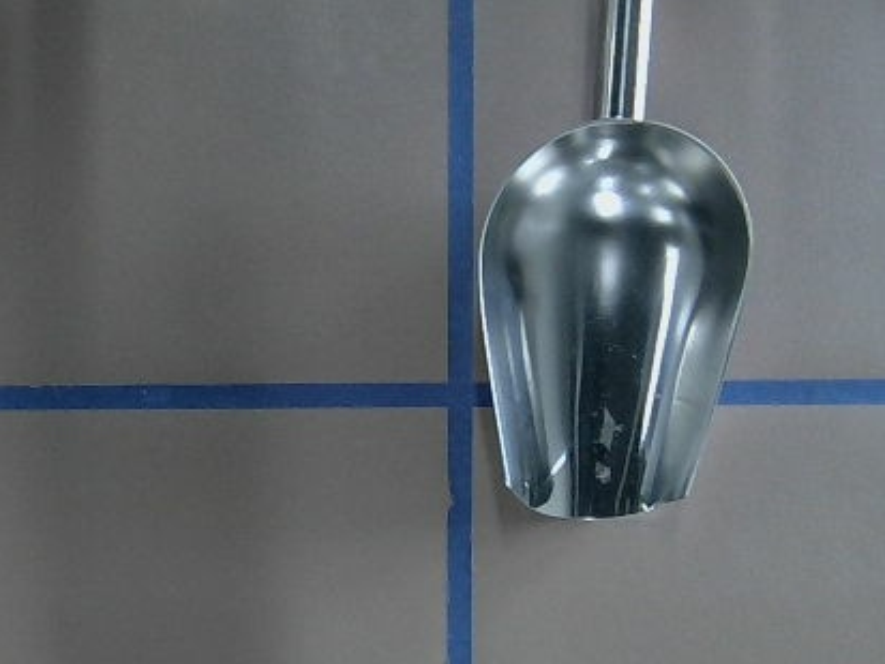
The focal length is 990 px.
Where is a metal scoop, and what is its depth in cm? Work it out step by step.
Pixel: (616, 245)
Opposite edges: (493, 202), (748, 249)
Apparent size = sqrt((748 - 493)**2 + (249 - 202)**2) = 259 px
Actual size ~ 9.2 cm
Distance from the camera = focal length * actual size / apparent size = 990 * 9.2 / 259 = 35.2 cm
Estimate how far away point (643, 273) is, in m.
0.358
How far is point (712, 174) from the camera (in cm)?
34.7
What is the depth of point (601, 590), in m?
0.393
